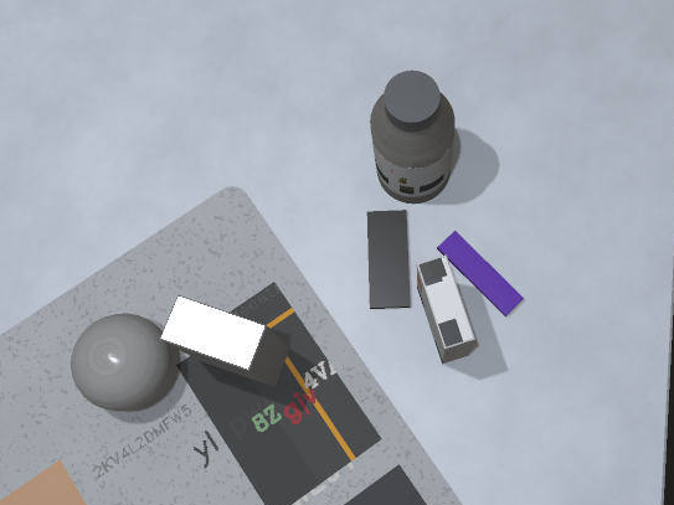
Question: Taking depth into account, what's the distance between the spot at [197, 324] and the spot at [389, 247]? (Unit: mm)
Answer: 143

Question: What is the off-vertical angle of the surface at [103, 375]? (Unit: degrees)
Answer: 67

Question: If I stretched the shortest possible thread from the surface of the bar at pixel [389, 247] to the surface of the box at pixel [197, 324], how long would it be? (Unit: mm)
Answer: 55

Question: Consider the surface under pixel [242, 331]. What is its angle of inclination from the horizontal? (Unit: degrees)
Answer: 0

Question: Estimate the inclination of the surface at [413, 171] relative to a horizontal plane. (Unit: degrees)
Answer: 90

